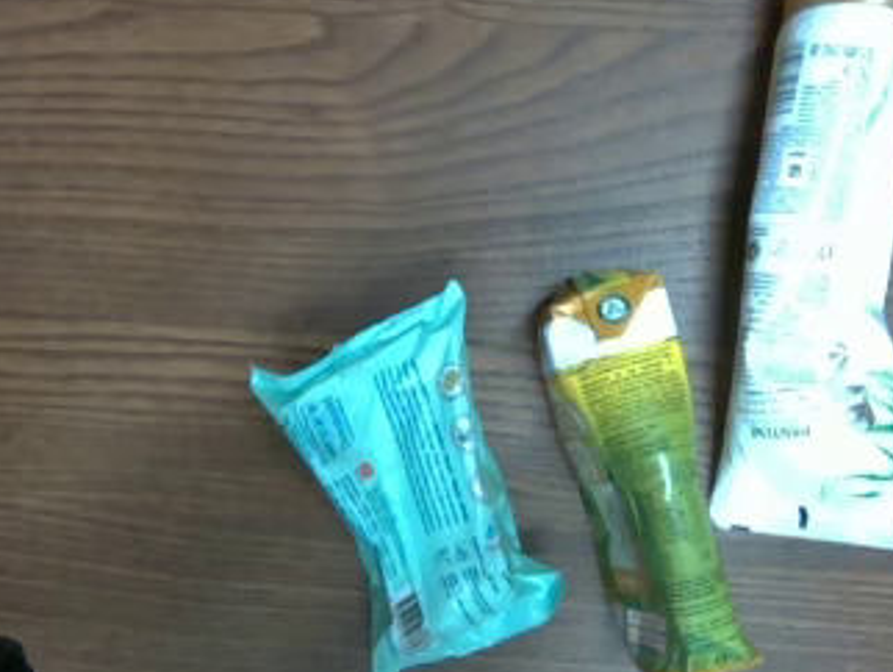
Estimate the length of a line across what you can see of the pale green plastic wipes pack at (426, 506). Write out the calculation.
Physical span ≈ 12.0 cm
Opposite edges: (356, 336), (484, 647)
Span in pixels = √((484 − 356)² + (647 − 336)²) = 336 px
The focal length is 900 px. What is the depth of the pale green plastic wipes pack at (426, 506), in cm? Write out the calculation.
Depth = focal length × physical span / span in pixels = 900 × 12.0 / 336 = 32.1 cm
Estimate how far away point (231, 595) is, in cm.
34.9
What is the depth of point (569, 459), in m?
0.327
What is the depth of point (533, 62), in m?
0.347
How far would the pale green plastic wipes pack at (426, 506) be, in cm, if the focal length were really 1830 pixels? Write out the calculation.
Depth = focal length × physical span / span in pixels = 1830 × 12.0 / 336 = 65.4 cm
